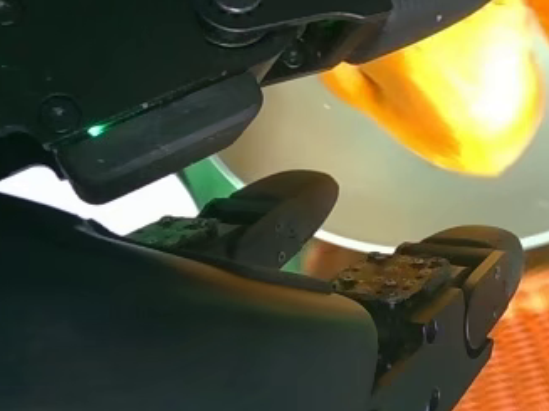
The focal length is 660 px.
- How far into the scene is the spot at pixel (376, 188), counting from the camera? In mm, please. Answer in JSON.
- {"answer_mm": 254}
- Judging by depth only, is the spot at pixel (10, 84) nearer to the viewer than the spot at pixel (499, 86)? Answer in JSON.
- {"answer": true}
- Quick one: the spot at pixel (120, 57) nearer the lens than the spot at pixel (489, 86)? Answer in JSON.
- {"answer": true}
